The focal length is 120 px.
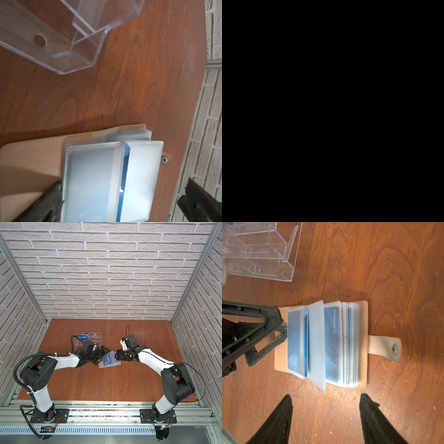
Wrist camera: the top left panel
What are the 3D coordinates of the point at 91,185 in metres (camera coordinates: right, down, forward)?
(-0.017, 0.063, 0.114)

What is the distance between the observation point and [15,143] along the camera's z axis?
0.080 m

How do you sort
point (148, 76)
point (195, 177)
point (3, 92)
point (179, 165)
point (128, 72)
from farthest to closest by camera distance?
point (195, 177) → point (179, 165) → point (148, 76) → point (128, 72) → point (3, 92)

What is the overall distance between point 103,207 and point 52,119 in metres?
0.095

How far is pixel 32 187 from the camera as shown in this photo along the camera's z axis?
90 millimetres

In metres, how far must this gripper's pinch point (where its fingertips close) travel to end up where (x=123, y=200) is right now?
0.058

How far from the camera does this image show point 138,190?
0.472 feet

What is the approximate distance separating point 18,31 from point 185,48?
1.043 feet

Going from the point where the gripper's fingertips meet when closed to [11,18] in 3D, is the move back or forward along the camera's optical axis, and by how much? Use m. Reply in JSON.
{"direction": "back", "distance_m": 0.022}

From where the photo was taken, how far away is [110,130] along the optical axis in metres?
0.134

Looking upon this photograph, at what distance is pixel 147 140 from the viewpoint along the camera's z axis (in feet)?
0.487

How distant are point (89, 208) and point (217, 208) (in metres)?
0.102

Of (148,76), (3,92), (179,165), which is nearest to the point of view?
(3,92)

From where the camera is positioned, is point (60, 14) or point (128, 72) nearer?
point (60, 14)

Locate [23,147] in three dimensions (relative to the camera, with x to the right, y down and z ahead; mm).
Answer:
(-53, 21, 83)

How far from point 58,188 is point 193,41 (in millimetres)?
422

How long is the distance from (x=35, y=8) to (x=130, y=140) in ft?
0.389

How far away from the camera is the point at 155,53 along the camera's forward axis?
17.9 cm

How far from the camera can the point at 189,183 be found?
8.1 centimetres

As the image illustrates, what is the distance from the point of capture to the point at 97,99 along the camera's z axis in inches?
4.65

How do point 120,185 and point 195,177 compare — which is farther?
point 195,177

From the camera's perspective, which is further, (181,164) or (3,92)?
(181,164)

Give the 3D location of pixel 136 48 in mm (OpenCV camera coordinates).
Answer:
(31, -68, 146)

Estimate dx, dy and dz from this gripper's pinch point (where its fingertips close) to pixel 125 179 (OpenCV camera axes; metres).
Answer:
(0.005, 0.017, 0.040)

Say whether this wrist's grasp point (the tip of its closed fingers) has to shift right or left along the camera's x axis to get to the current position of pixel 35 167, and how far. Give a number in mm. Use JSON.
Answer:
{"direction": "left", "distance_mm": 62}

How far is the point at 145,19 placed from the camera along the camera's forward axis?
148mm

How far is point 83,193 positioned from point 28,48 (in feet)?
0.358
